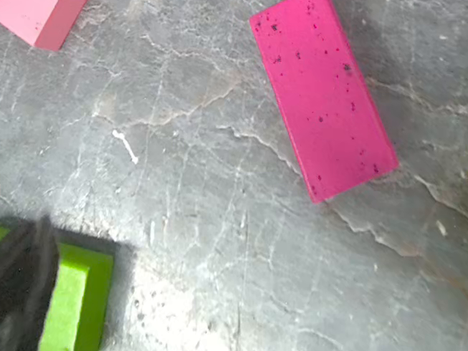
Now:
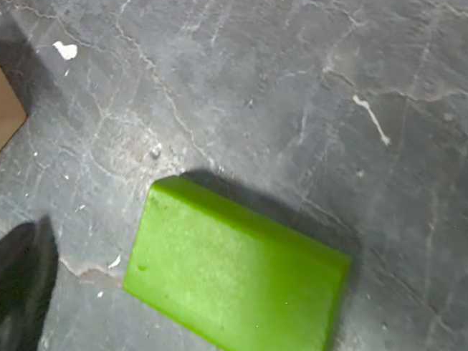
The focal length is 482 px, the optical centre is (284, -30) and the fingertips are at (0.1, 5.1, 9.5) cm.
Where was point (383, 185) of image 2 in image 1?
[134, 195]
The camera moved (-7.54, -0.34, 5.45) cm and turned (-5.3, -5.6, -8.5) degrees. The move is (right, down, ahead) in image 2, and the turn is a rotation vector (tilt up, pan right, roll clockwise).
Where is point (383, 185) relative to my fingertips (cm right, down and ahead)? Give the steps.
Same point in image 1: (134, 195)
Lens distortion: small
Corrected for the turn = (134, 195) rotated by (5.3, 5.6, 8.5) degrees = (162, 118)
Shift in x = 162 - 383 = -221 px
Pixels from centre = 162 - 284 = -122 px
Depth = (focal length * move right - pixels from centre * move ahead) / shift = (482 * (-7.54) - (-122) * 5.45) / (-221) = (-3634.28 - (-664.9)) / (-221) = -2969.38 / (-221) = 13.4 cm
Right of the camera: about 2.8 cm
Down from the camera: about 5.6 cm
From the fingertips = (right, down, depth) - fingertips = (2.8, 5.6, 13.4) - (0.1, 5.1, 9.5) = (2.7, 0.5, 3.9) cm
Is that point where the fingertips would close? no
